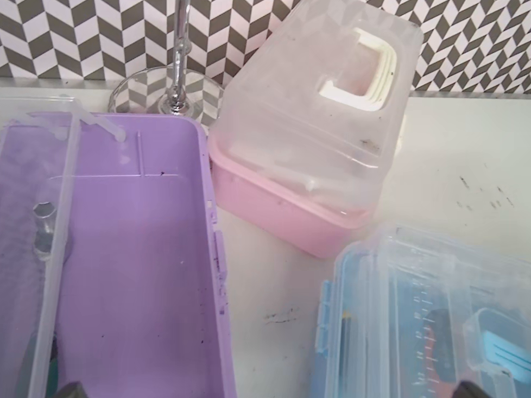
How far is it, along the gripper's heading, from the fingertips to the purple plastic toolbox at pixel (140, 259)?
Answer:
19.8 cm
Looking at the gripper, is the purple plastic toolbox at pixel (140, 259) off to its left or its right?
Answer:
left
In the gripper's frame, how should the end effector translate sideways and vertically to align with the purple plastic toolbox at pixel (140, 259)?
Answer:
left: 9.2 cm, down: 12.2 cm
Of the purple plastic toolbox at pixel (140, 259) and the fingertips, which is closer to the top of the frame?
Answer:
the purple plastic toolbox at pixel (140, 259)
